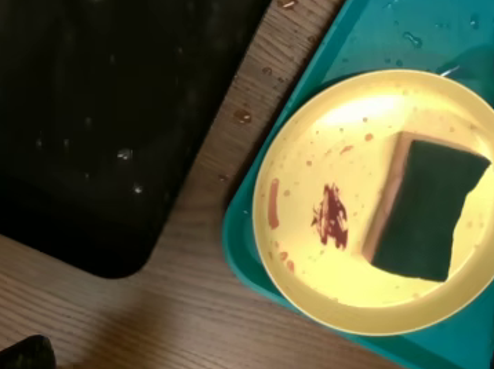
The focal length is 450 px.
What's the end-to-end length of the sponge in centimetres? 8.8
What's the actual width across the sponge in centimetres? 5.1
